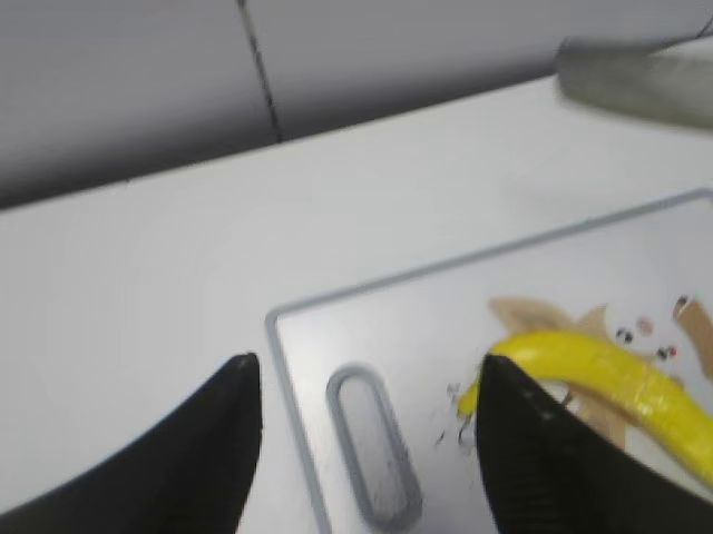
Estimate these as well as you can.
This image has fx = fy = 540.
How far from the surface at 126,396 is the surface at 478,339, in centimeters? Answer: around 24.7 centimeters
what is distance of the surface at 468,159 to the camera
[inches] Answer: around 17.1 inches
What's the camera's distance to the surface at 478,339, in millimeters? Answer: around 379 millimeters
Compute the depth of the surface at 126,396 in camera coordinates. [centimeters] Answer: around 38.1 centimeters
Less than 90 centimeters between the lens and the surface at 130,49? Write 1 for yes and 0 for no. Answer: 1
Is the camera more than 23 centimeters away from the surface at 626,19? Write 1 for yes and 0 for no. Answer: 1
